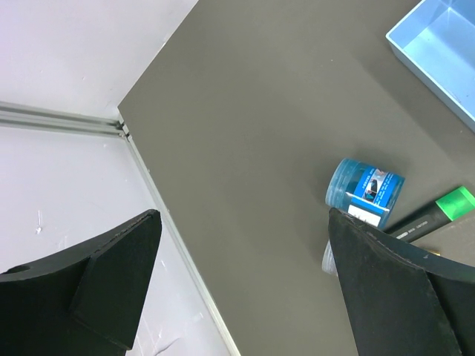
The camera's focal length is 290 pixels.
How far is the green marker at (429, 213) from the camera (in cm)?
31.3
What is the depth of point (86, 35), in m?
0.47
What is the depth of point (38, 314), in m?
0.06
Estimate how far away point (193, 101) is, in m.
0.52
